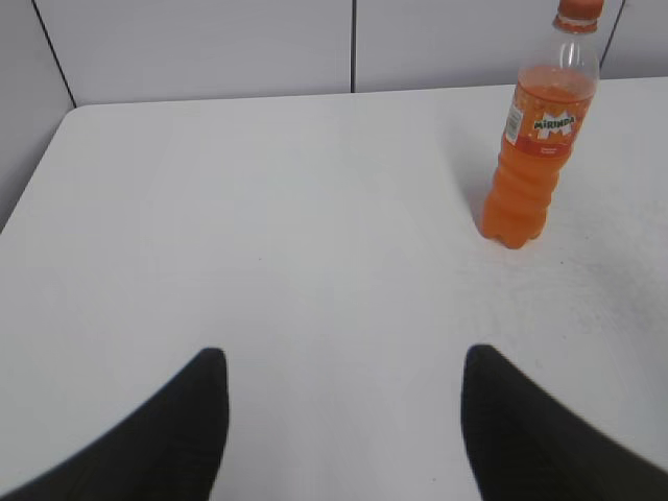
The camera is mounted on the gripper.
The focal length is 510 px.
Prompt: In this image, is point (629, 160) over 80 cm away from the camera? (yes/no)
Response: No

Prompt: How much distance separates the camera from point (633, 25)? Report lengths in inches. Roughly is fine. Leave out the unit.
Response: 29

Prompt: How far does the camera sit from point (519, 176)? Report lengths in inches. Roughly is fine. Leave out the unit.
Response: 18

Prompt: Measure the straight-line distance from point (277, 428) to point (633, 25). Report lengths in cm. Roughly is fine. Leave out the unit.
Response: 72

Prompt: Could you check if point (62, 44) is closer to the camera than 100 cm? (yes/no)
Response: Yes

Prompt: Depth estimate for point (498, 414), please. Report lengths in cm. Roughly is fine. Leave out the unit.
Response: 10

